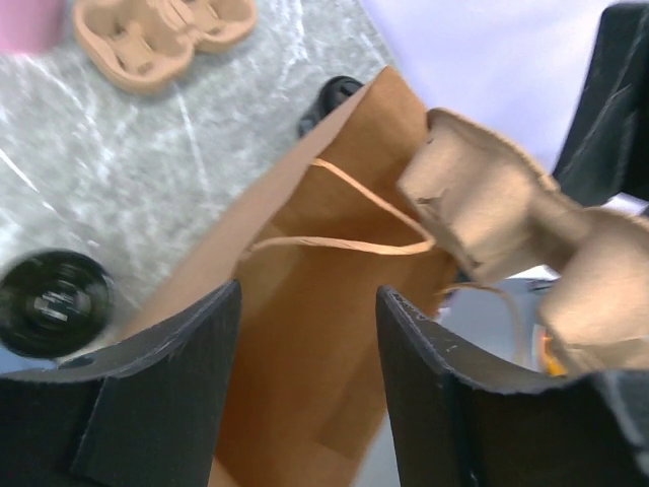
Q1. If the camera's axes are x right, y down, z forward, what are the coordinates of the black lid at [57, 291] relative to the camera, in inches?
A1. -9.3, 1.6, 13.8

